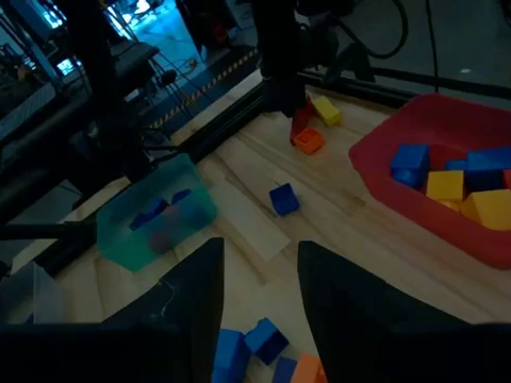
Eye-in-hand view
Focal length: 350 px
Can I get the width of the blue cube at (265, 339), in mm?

That'd be about 34mm.

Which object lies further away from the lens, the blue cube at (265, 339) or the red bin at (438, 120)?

The farther one is the red bin.

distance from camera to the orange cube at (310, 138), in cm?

52.2cm.

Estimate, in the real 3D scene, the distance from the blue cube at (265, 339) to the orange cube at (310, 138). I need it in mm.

I get 309mm.

